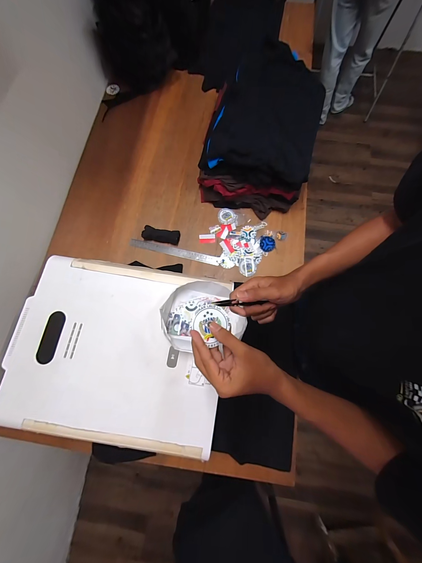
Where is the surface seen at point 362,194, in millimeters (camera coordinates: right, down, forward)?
(1187, -690, 1602)

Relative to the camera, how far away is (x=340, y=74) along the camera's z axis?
1511 millimetres

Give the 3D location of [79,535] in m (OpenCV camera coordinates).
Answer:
(-0.695, 1.356, 1.369)

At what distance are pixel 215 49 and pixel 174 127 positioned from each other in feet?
1.05

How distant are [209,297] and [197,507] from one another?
0.87 m

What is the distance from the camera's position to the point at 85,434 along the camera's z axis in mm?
544

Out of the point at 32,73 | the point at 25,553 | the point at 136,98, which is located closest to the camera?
the point at 32,73

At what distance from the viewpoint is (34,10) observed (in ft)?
2.30

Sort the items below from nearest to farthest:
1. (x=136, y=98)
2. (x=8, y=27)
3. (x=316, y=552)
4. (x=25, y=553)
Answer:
(x=8, y=27) < (x=136, y=98) < (x=316, y=552) < (x=25, y=553)

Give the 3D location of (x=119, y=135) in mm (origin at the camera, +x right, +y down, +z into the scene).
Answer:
(-370, -608, 914)

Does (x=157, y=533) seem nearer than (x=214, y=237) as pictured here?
No

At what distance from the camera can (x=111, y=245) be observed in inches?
32.40

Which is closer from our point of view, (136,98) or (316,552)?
(136,98)

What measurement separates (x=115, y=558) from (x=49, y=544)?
0.36 meters

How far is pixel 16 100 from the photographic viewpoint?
0.72 metres

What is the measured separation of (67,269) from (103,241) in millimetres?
239

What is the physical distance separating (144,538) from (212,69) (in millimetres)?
2344

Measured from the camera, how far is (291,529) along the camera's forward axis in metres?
1.21

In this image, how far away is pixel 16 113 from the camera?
74.0 cm

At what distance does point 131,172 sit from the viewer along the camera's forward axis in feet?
2.89

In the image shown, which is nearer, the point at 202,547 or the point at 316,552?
the point at 202,547

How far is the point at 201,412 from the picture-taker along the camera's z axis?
20.86 inches

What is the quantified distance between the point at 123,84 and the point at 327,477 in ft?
7.40
